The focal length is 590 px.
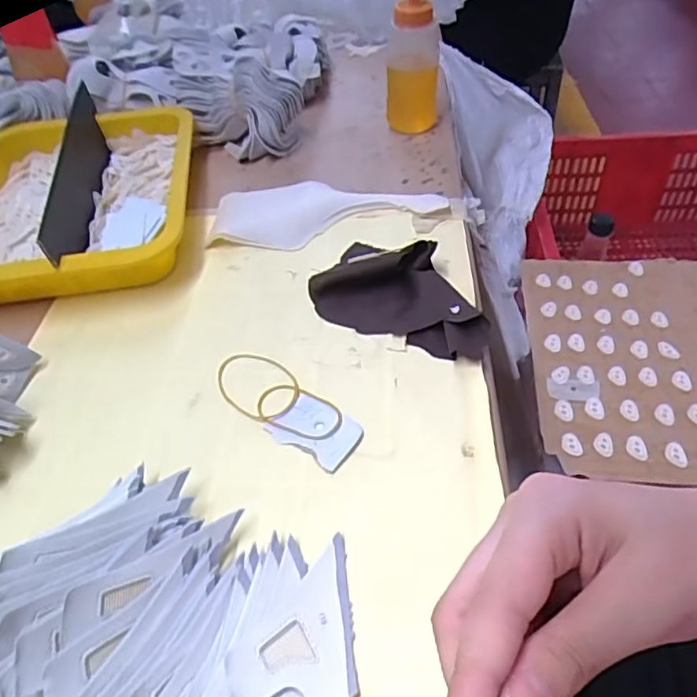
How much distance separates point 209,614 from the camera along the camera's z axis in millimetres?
263

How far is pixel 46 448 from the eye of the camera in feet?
1.17

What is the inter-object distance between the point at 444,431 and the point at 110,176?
0.40 m

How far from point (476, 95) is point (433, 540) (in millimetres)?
662

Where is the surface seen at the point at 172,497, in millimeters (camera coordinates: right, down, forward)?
(-90, 77, 302)

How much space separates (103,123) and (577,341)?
54.8cm

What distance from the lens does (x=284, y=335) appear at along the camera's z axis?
405 millimetres

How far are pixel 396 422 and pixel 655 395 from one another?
0.38 m

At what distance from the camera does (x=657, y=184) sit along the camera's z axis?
1036 millimetres

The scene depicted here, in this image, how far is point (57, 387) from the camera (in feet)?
1.27

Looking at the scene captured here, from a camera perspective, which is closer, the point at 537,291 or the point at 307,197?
the point at 307,197

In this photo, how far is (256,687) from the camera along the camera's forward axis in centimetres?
23.7

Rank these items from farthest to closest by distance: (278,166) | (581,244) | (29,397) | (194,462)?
1. (581,244)
2. (278,166)
3. (29,397)
4. (194,462)

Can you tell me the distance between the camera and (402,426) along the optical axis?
34.6cm

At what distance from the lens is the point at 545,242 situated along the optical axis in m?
1.10

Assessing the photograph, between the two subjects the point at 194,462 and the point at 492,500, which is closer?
the point at 492,500

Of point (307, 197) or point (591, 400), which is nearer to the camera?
point (307, 197)

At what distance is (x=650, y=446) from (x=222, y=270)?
1.408 ft

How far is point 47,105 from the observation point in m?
0.59

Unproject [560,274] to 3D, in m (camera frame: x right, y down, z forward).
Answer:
(0.266, -0.092, 0.736)

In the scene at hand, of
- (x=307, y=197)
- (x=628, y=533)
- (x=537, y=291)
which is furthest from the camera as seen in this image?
(x=537, y=291)

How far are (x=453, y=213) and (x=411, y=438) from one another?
22.8 cm

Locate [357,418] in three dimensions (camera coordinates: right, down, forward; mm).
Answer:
(5, 42, 352)
